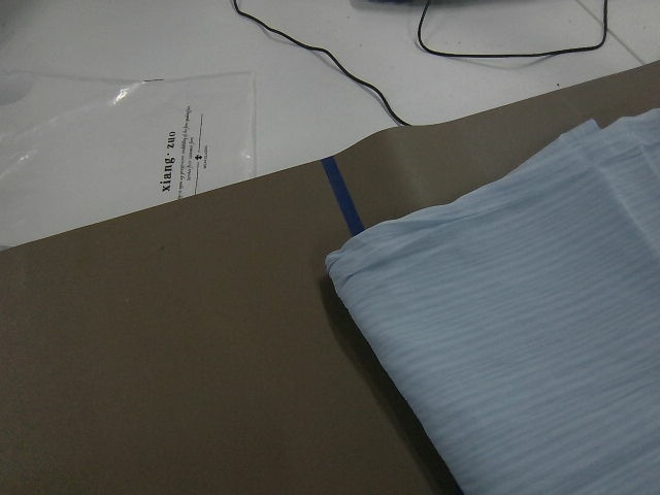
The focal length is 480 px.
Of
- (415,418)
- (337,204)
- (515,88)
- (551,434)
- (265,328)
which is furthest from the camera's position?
(515,88)

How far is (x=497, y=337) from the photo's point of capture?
0.280 m

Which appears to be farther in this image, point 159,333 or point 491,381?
point 159,333

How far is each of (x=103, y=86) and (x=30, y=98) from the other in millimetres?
81

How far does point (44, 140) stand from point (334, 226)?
1.233 ft

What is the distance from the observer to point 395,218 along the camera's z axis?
341 millimetres

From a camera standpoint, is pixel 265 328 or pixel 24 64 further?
pixel 24 64

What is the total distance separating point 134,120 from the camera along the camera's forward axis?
0.550m

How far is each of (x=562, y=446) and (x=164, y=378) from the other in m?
0.225

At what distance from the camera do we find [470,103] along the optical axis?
540 mm

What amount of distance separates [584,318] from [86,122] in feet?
1.750

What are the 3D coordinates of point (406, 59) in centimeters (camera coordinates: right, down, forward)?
(9.3, -23.4, 58.6)

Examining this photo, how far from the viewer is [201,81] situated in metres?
0.586

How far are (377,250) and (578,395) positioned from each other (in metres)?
0.136

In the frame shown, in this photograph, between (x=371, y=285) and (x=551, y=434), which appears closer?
(x=551, y=434)

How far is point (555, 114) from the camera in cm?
38.1

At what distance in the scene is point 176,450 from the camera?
0.882 feet

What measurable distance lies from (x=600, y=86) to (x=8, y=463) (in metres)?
0.495

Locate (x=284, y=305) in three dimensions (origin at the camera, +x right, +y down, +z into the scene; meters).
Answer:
(-0.030, 0.036, 0.311)

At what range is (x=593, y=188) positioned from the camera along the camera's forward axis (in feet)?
1.062

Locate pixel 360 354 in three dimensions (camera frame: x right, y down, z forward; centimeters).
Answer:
(1.8, 6.3, 29.3)

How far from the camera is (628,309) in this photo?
0.940 feet

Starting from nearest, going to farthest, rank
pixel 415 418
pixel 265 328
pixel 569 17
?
pixel 415 418 → pixel 265 328 → pixel 569 17
